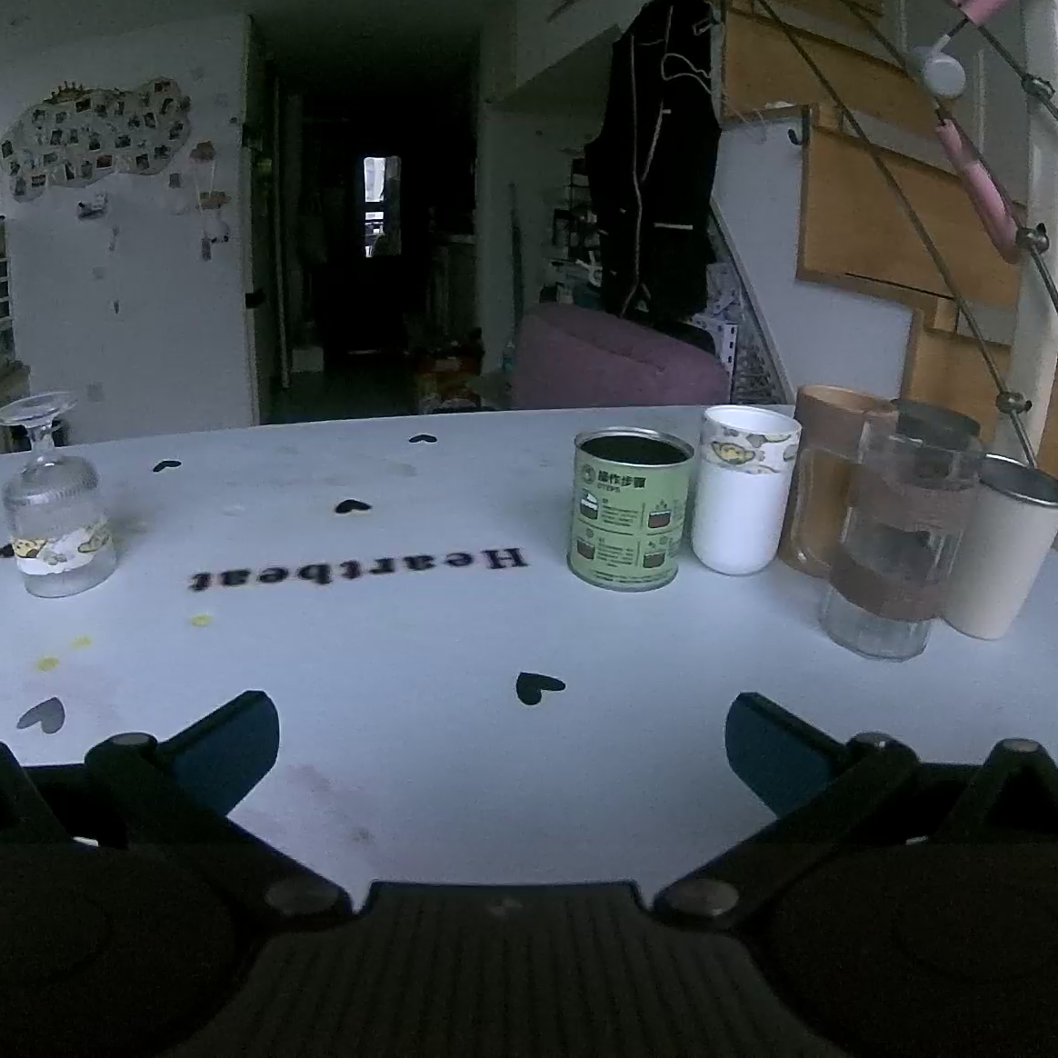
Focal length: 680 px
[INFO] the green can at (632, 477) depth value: 36.7cm
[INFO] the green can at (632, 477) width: 6.6cm
